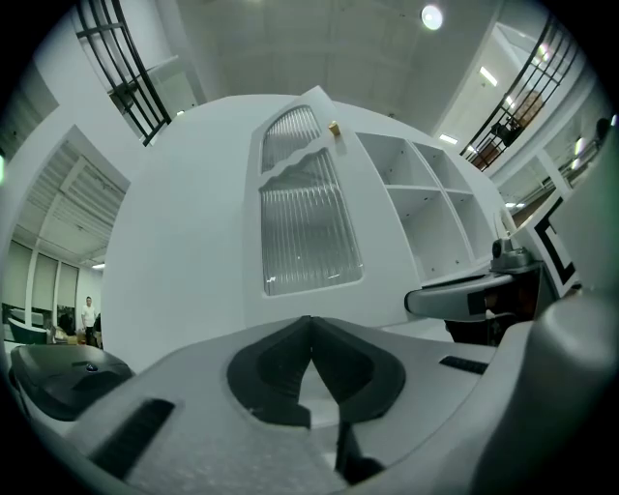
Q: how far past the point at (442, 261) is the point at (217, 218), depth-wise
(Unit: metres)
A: Just about 0.137m.
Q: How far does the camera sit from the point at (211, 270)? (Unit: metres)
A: That's 0.524m.
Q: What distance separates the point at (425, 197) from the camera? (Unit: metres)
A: It's 0.474m away.
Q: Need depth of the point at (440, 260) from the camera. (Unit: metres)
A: Somewhere near 0.473m.
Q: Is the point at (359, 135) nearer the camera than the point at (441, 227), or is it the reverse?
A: The point at (441, 227).
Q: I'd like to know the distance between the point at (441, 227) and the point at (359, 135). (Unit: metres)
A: 0.510m or so.
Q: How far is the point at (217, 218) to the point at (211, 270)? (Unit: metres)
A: About 0.241m, straight-line.
